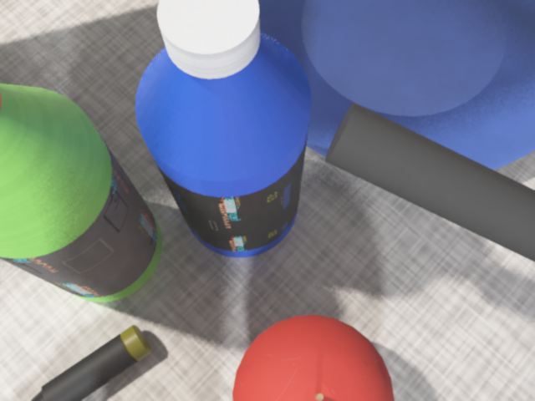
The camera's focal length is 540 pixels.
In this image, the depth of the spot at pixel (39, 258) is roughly 206mm.
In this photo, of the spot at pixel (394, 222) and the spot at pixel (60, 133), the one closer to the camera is the spot at pixel (60, 133).
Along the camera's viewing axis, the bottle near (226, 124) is 182mm out.
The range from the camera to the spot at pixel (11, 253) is 196mm.
